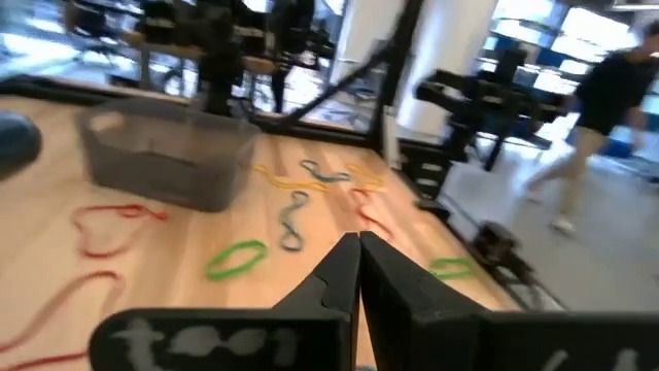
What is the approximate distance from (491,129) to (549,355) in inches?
33.71

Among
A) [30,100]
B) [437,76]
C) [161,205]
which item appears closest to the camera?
[161,205]

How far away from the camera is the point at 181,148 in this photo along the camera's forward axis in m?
0.514

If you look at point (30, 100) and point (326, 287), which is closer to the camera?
point (326, 287)

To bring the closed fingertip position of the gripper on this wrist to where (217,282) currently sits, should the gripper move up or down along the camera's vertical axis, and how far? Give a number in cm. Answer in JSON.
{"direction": "down", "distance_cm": 6.8}

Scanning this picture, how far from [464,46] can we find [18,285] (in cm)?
372.8

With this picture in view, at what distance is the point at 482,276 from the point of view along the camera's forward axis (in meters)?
0.419

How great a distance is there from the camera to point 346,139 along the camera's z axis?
777 mm

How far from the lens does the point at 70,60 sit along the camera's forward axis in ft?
9.729

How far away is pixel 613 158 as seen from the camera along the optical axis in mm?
3715

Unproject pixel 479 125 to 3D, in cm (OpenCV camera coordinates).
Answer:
(35.8, -15.5, 80.6)

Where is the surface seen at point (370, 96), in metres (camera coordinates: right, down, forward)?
(0.087, -0.209, 0.749)

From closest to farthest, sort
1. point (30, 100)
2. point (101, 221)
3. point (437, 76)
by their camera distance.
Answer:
point (101, 221)
point (30, 100)
point (437, 76)

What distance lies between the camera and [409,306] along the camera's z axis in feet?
0.202

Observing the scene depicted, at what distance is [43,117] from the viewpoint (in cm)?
53.5

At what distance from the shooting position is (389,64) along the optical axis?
71.8 cm

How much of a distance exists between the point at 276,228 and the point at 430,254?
0.204m

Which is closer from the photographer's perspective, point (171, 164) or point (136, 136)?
point (171, 164)

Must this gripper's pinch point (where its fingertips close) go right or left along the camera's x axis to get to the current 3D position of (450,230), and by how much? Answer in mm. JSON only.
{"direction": "right", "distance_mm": 172}

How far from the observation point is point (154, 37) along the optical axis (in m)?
0.501

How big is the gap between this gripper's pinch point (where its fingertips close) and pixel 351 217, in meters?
0.371

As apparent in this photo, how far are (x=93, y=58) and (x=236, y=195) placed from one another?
11.577 feet

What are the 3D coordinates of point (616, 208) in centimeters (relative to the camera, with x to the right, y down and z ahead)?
(295.7, 20.0, 342.6)

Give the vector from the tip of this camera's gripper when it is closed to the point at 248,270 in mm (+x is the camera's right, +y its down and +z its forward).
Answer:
(-94, 62, 226)

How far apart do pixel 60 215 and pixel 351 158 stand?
48.8cm

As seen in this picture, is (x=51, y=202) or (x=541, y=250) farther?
(x=541, y=250)

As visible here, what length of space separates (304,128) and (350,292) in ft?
2.336
